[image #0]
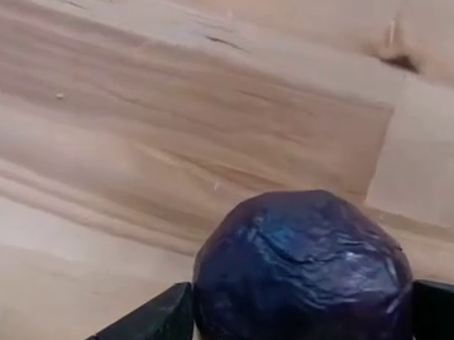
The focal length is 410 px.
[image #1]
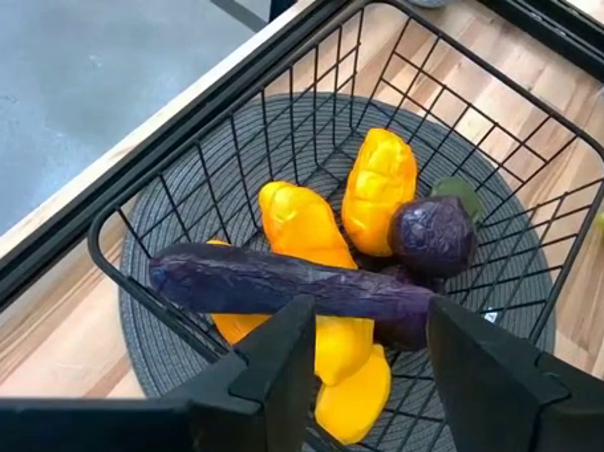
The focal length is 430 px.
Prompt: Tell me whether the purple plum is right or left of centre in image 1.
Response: Right

